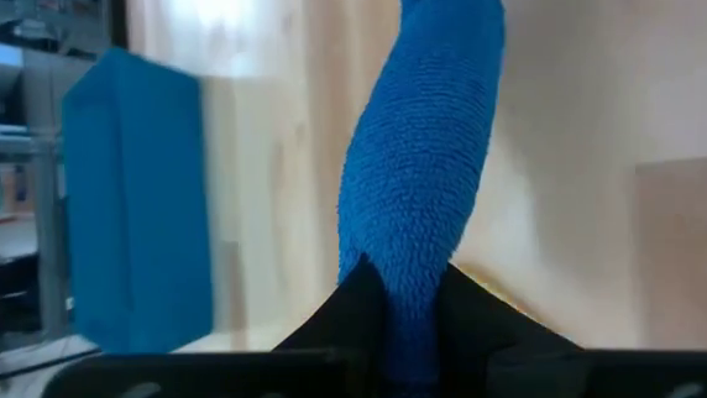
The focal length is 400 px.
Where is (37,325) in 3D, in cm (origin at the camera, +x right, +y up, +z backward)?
(-176.2, -70.8, -223.9)

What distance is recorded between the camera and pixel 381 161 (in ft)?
0.33

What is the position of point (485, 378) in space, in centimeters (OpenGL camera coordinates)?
(2.0, -2.8, -6.1)

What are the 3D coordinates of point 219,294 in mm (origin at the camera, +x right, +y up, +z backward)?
(-113, -81, -339)

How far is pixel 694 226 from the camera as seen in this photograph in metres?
0.12

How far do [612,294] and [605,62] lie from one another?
83mm

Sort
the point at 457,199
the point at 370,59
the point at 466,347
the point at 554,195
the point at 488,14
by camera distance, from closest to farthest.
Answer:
the point at 466,347 → the point at 457,199 → the point at 488,14 → the point at 554,195 → the point at 370,59

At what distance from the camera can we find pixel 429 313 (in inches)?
3.33

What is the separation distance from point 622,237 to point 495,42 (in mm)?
82

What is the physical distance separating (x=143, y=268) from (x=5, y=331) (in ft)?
8.35

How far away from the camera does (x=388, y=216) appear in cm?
9.5

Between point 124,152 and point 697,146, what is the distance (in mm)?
341

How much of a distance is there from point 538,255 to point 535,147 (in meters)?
0.04

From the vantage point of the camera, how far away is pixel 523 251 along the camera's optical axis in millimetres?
162

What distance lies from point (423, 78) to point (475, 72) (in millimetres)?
16

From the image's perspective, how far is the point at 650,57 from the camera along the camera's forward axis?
0.13 m

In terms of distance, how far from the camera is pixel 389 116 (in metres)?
0.10

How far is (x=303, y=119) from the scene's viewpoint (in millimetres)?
255

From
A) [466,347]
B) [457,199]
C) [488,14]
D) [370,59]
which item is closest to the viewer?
[466,347]

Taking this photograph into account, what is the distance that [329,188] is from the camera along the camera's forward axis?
239 millimetres

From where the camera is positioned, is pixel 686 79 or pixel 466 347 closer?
pixel 466 347

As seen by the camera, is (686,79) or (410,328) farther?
(686,79)

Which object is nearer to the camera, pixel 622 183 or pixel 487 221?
pixel 622 183
